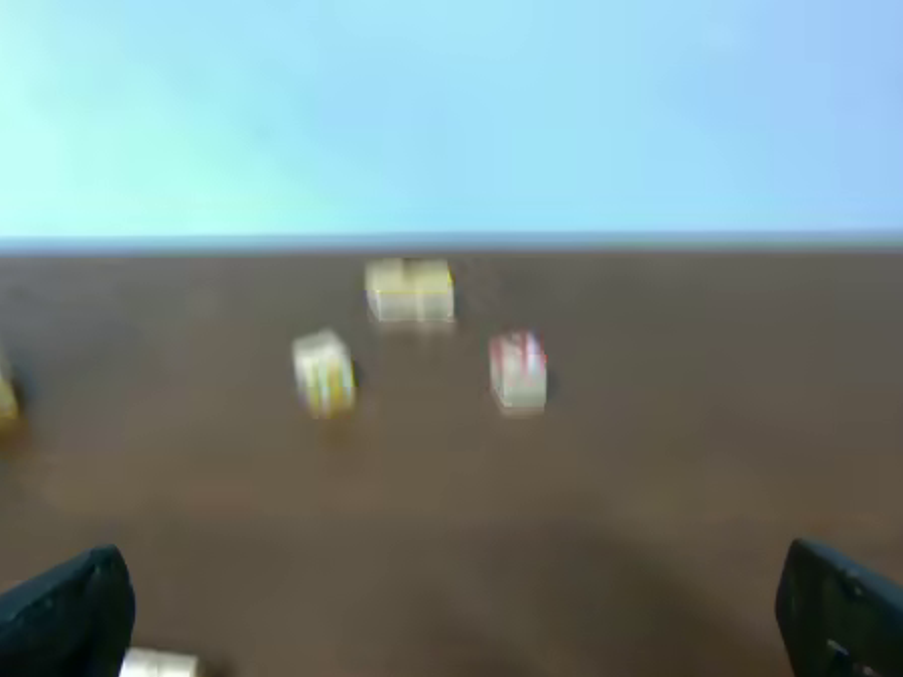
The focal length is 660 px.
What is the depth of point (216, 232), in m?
0.641
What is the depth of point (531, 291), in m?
0.542
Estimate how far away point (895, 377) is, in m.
0.428
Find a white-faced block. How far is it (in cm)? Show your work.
Location: (323, 365)
Endpoints: (296, 378), (352, 370)
Span in pixels = √((352 − 296)² + (378 − 370)²) = 57 px
Physical span ≈ 3.6 cm
Depth = focal length × physical span / span in pixels = 660 × 3.6 / 57 = 41.7 cm
